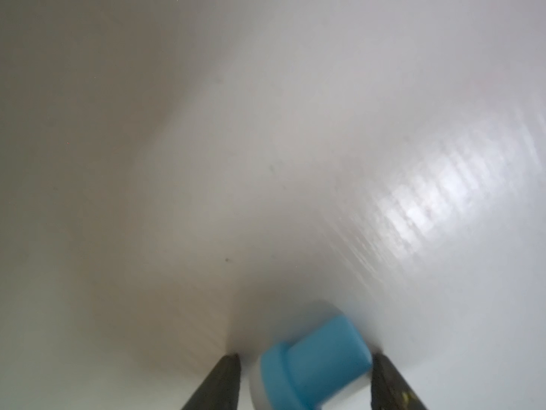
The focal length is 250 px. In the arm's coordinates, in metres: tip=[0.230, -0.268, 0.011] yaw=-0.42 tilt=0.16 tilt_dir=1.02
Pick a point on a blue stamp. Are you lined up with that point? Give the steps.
Blue stamp: at (319, 364)
Spot straight below the gripper: (304, 367)
Offset right in the picture ≈ 0.006 m
Offset up in the picture ≈ 0.015 m
Picture right, in the arm's axes = (cos(yaw), sin(yaw)) = (cos(-0.42), sin(-0.42)) = (0.913, -0.408)
Picture up, in the arm's axes = (-sin(yaw), cos(yaw)) = (0.408, 0.913)
Move = offset right × picture right + offset up × picture up = 0.006 × (0.913, -0.408) + 0.015 × (0.408, 0.913) = (0.012, 0.011) m
New position = tip + move = (0.230, -0.268) + (0.012, 0.011) = (0.242, -0.257) m
Distance to move = √(0.012² + 0.011²) = 0.016 m
Lined up (within 0.02 m)? 0.016 < 0.02, so yes
